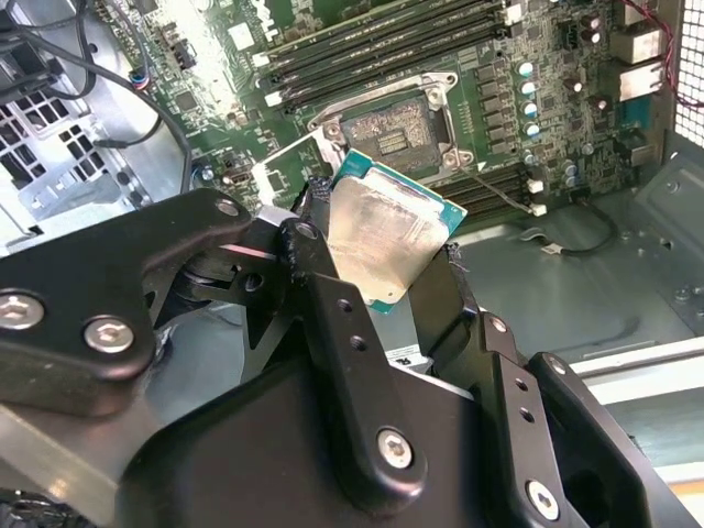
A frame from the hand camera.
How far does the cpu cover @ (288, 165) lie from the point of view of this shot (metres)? About 0.315 metres
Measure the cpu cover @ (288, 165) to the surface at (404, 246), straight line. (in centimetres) About 18.9 centimetres
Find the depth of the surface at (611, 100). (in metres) About 0.276 metres
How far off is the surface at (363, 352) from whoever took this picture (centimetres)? About 7.8 centimetres
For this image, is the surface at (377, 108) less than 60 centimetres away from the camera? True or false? True
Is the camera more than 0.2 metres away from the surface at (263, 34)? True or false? True
